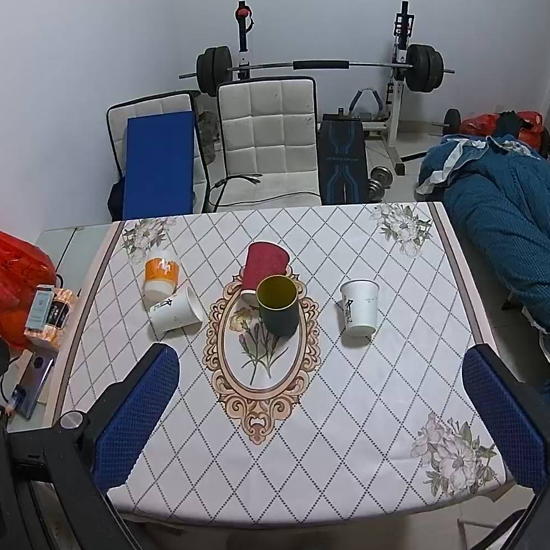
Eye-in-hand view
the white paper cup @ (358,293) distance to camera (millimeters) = 615
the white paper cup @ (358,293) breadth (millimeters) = 64
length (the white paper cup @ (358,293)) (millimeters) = 102
